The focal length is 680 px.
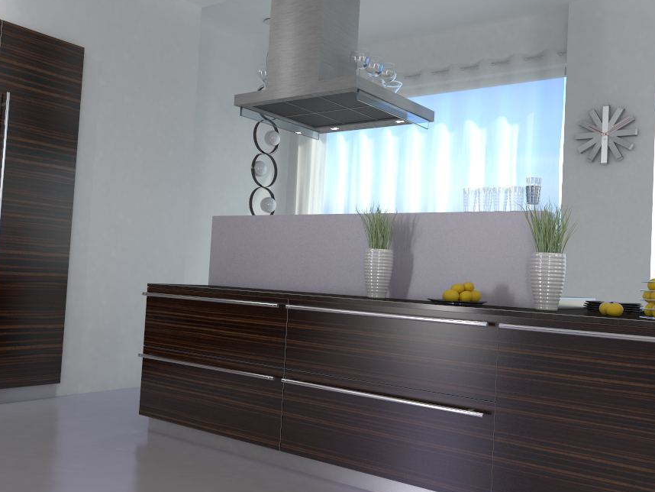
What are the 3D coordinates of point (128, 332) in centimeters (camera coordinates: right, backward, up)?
(-155, -533, -68)

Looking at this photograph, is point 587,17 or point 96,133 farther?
point 587,17

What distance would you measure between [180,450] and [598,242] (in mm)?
3869

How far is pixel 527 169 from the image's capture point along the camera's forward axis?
6.21 m

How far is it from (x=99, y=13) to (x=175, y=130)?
1.06 meters

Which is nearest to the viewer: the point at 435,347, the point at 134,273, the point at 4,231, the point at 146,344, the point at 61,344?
the point at 435,347

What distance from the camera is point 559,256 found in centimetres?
285

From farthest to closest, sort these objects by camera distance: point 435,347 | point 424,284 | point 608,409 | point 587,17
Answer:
point 587,17 → point 424,284 → point 435,347 → point 608,409

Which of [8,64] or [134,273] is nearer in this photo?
[8,64]

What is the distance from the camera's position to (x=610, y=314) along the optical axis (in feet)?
8.37

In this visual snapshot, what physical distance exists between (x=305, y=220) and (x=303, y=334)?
87cm

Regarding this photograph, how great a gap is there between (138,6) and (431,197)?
10.6ft

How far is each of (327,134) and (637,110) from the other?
3296mm

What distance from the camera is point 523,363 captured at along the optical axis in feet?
8.46

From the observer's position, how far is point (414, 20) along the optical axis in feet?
21.7

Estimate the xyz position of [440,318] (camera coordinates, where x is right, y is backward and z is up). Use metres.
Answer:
(0.46, -2.76, -0.30)

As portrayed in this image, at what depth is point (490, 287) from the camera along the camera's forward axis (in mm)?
3185

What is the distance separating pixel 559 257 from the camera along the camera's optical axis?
2852 mm

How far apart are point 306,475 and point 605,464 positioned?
142 centimetres

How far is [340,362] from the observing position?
3.11 meters

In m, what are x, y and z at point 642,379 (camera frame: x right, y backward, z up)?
(1.09, -2.31, -0.46)

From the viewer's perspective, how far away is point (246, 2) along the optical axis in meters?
6.45

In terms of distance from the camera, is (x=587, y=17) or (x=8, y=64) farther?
(x=587, y=17)
